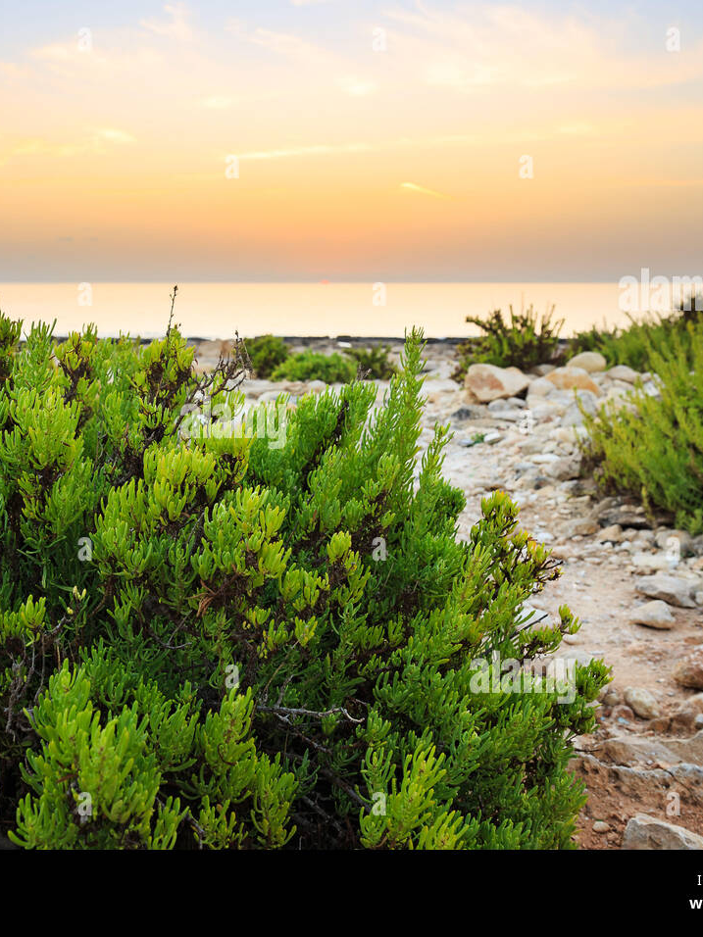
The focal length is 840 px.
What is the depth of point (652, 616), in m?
4.898
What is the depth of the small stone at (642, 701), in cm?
396.5
